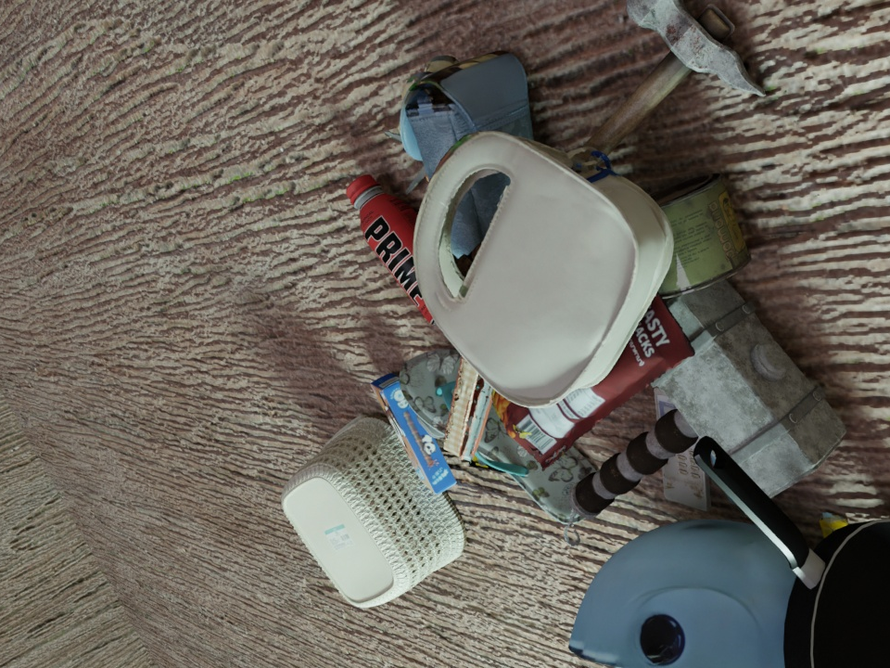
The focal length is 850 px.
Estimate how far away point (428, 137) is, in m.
0.722
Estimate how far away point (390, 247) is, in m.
0.900
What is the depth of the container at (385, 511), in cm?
116.3
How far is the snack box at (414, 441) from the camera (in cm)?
108.2
